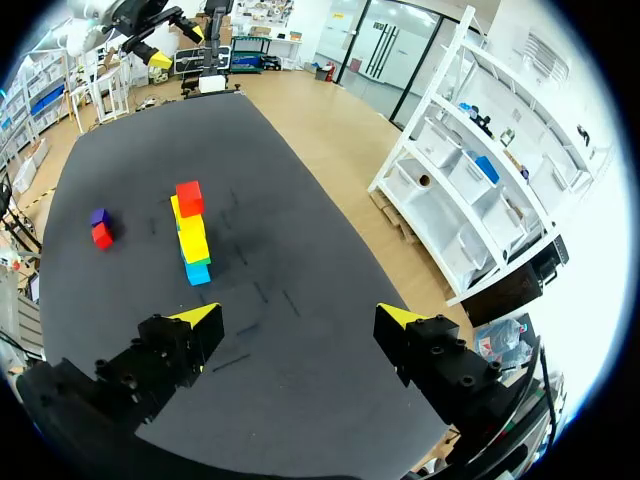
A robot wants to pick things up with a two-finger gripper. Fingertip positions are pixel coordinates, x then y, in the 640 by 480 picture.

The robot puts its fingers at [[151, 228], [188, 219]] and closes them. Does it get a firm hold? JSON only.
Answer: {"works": false, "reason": "finger_hits_object"}

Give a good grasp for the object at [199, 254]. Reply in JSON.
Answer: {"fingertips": [[172, 223], [210, 215]]}

